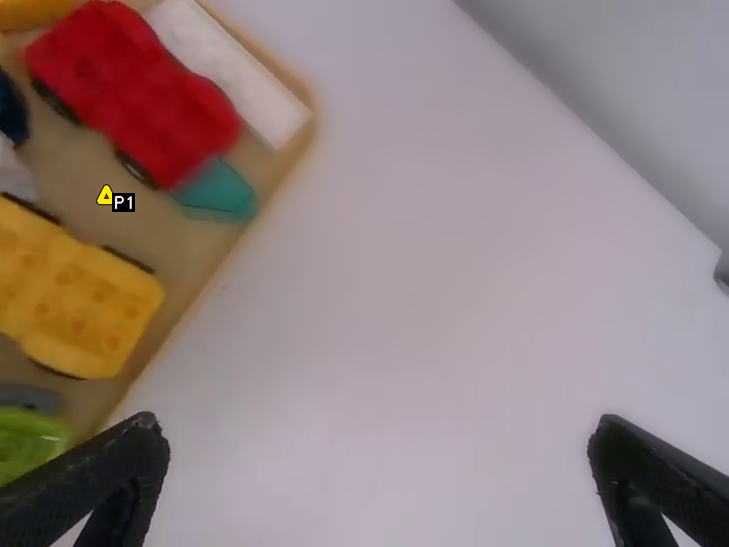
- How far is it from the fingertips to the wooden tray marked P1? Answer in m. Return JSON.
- {"result_m": 0.217}
